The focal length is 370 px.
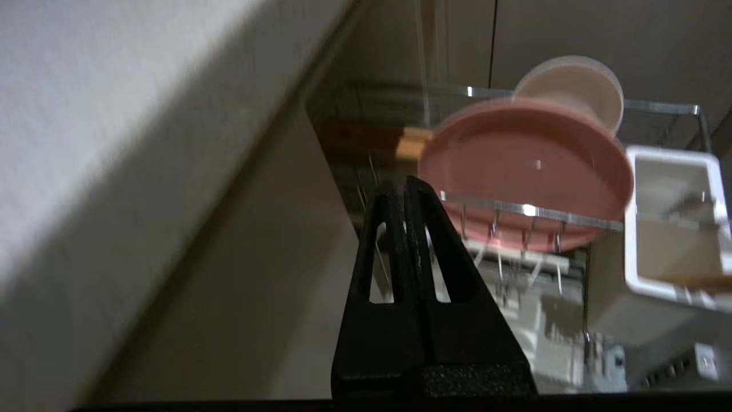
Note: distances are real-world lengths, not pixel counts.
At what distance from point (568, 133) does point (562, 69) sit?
0.12 meters

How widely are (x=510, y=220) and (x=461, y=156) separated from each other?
93mm

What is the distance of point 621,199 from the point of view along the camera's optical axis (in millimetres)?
335

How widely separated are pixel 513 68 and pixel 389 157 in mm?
267

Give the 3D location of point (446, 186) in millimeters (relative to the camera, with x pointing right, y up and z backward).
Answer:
(90, 27, -417)

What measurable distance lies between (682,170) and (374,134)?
0.32 m

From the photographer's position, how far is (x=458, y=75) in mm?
591

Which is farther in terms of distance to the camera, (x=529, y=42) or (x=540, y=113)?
(x=529, y=42)

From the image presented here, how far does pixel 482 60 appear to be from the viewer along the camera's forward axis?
56.0 cm

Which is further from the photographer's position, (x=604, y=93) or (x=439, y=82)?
(x=439, y=82)

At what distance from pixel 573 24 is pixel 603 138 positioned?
260mm

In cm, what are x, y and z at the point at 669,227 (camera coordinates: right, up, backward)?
(28.3, -1.6, -34.4)

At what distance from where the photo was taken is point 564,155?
1.132 ft

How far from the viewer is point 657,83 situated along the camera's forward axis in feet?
1.68

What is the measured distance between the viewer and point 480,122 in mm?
344

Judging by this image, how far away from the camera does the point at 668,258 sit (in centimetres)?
34.9

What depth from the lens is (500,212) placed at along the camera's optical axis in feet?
1.30

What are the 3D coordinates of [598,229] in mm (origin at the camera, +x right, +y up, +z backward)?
(226, -18, -361)

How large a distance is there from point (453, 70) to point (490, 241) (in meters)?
0.30

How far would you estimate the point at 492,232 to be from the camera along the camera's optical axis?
0.43 meters
